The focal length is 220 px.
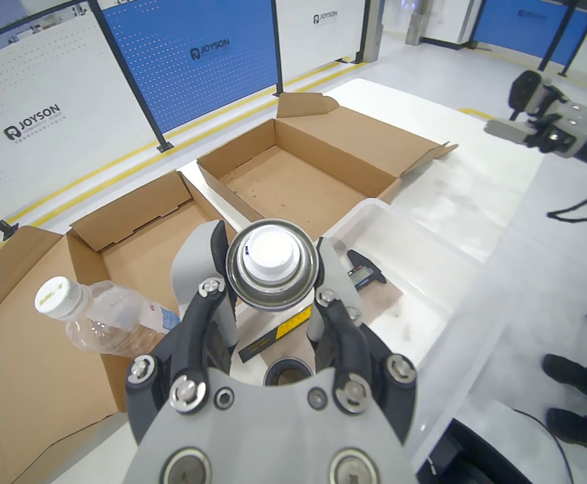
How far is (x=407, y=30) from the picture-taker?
3.259 m

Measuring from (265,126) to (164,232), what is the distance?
0.321m

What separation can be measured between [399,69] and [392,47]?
949 mm

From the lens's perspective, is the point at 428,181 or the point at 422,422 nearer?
the point at 422,422

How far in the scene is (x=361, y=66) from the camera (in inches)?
112.83

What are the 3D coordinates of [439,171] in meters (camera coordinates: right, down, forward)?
(0.349, -0.158, 0.460)

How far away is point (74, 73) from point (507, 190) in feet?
7.794

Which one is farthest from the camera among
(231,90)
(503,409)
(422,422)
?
(231,90)

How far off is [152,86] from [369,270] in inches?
89.59

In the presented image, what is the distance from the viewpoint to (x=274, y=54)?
2249 millimetres

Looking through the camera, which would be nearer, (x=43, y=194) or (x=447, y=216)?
(x=447, y=216)

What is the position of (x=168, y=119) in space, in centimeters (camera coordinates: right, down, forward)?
(-101.2, -115.9, 198.3)

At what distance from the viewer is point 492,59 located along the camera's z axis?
2.794 m

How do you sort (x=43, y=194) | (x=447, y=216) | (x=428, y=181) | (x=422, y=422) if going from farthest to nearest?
1. (x=43, y=194)
2. (x=428, y=181)
3. (x=447, y=216)
4. (x=422, y=422)

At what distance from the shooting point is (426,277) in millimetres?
305

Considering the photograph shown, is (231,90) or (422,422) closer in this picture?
(422,422)

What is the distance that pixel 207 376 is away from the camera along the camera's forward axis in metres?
0.064

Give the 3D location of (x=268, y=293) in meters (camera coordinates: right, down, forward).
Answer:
(-0.004, 0.022, 0.102)

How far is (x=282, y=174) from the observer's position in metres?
0.485

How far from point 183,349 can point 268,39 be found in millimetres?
2935

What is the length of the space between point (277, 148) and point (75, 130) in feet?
6.522

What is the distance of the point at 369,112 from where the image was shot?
0.616 m

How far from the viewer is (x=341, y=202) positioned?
429 millimetres
